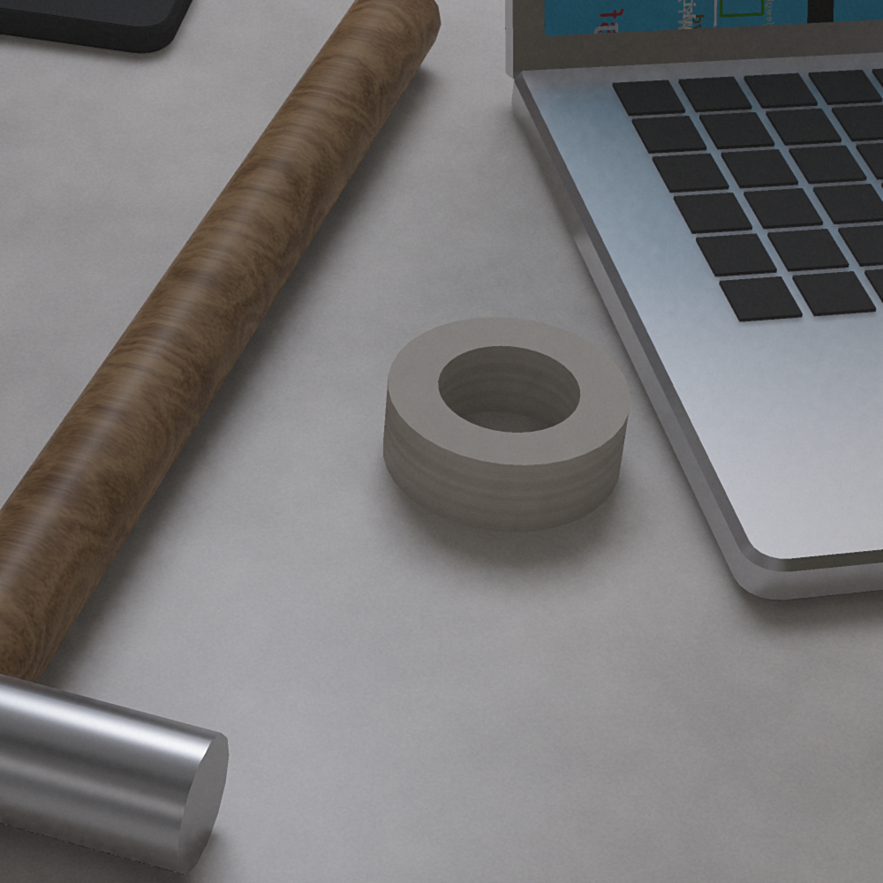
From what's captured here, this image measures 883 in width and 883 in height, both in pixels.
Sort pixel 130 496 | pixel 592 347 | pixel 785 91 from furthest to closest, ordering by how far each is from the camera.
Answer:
pixel 785 91
pixel 592 347
pixel 130 496

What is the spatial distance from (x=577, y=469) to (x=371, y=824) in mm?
103

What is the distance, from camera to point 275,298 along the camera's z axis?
23.24 inches

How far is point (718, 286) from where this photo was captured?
1.975 feet

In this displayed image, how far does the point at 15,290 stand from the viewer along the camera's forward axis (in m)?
0.599

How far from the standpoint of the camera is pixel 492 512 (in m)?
0.539

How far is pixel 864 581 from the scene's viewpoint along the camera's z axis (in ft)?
1.740

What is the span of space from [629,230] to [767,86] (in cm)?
8.6

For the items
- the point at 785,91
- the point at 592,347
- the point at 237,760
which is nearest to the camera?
the point at 237,760

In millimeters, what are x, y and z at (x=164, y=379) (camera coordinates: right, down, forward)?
(-60, -14, 537)

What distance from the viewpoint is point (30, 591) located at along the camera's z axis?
18.94 inches

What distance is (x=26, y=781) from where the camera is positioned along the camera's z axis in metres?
0.447

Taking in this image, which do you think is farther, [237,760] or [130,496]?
[130,496]

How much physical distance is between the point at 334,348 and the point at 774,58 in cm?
17.9

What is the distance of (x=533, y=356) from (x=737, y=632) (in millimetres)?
84

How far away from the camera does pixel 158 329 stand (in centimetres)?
54.8

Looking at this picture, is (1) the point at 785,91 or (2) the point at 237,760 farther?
(1) the point at 785,91

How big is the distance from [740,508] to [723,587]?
0.058 ft

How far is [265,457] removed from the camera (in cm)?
55.6

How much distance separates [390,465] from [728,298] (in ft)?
0.329

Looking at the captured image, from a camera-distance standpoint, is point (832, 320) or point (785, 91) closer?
point (832, 320)

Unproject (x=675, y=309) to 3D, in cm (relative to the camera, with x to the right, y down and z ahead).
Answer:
(5.6, -3.2, 59.3)

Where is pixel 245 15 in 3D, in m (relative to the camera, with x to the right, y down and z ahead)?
(-0.057, -0.123, 0.714)
